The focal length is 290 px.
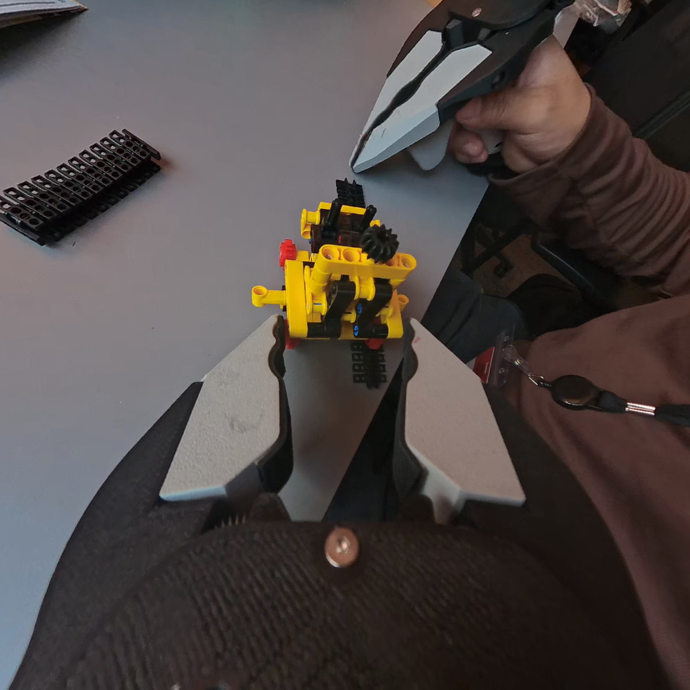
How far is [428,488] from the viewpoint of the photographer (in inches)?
2.67

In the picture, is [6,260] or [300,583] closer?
[300,583]

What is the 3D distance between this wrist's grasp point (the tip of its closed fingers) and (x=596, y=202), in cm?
29.5

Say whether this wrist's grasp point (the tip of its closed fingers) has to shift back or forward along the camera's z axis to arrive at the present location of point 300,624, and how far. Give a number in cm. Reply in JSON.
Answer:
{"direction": "back", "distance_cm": 11.1}

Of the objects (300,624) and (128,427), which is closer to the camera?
(300,624)

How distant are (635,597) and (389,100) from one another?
0.266m

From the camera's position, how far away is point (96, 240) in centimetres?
14.5

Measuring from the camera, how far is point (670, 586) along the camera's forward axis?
0.541ft

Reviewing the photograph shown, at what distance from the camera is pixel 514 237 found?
2.451 feet

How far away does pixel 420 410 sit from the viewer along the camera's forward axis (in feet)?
0.266

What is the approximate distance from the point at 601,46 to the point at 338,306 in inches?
53.98

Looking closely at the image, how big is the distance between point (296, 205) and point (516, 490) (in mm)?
198

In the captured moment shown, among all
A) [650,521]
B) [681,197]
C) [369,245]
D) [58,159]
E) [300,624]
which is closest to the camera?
[300,624]

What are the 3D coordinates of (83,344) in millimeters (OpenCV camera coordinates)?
(-117, 0, 129)

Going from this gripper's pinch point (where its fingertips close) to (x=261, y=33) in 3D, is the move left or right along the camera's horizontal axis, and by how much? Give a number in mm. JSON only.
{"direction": "left", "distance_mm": 70}

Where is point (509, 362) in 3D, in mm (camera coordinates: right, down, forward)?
(173, 18, 304)

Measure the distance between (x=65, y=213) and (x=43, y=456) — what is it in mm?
107

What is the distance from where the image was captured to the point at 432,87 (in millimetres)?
190

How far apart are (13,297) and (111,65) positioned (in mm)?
166

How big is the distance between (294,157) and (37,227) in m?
0.155

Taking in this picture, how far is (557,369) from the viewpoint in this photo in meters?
0.282

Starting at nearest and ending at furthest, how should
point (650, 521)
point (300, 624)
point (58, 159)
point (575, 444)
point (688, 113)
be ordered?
point (300, 624) → point (58, 159) → point (650, 521) → point (575, 444) → point (688, 113)

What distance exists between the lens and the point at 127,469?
0.066 meters

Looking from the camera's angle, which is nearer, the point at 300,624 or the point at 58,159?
the point at 300,624

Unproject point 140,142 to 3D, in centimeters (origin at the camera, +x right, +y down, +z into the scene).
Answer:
(-11.3, -11.2, 15.9)

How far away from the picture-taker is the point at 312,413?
0.507 ft

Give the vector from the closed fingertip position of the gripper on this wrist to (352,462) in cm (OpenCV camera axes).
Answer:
(0.5, 8.0, 0.7)
